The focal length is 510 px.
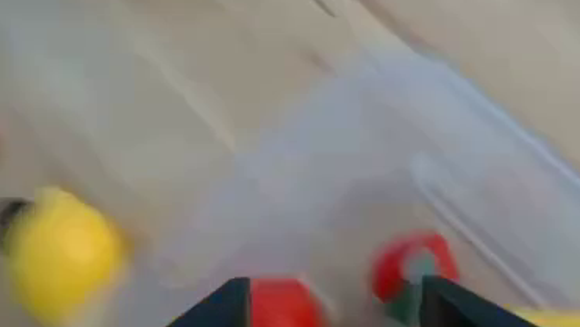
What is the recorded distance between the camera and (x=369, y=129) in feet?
0.723

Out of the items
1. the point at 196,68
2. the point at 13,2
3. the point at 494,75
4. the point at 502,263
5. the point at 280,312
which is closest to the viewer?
the point at 280,312

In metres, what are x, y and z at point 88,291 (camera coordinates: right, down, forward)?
(-0.076, 0.048, 0.188)

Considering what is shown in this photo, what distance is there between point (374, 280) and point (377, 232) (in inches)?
0.87

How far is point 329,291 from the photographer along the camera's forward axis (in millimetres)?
204

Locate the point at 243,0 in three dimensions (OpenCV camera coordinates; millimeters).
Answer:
(-22, -76, 247)

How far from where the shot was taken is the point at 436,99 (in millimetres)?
220

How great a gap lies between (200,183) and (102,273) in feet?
0.187

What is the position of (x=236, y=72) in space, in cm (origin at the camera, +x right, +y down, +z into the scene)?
(-2.4, -4.1, 23.7)

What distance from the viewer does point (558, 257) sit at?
195 millimetres

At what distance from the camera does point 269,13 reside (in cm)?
24.3

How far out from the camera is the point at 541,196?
202mm

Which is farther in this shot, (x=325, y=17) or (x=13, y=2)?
(x=13, y=2)

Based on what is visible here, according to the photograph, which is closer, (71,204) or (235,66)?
(71,204)

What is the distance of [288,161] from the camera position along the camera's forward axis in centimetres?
22.1

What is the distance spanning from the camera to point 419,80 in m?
0.223

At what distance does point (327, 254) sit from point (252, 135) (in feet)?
0.203

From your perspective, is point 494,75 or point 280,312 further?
point 494,75

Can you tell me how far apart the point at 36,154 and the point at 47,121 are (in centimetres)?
1.7

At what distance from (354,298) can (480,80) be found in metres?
0.107

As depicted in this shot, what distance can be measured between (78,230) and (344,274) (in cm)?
10.5

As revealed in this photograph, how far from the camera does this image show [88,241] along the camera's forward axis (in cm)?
18.9

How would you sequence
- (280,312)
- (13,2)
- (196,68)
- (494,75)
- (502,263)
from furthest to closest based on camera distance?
(13,2) → (196,68) → (494,75) → (502,263) → (280,312)
